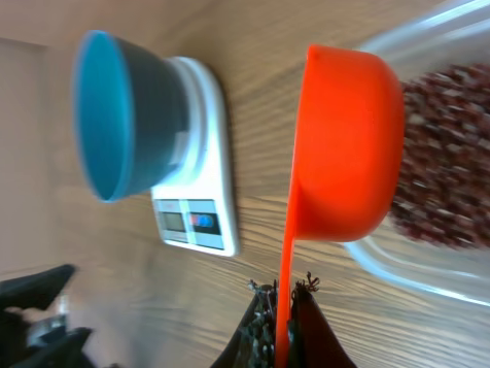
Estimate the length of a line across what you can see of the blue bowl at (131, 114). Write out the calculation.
Real size: about 13.6 cm
Edges: (125, 42), (137, 193)
Size in the image = sqrt((137 - 125)^2 + (193 - 42)^2) = 151 px
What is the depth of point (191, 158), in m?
0.340
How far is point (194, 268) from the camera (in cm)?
42.5
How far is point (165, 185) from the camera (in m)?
0.376
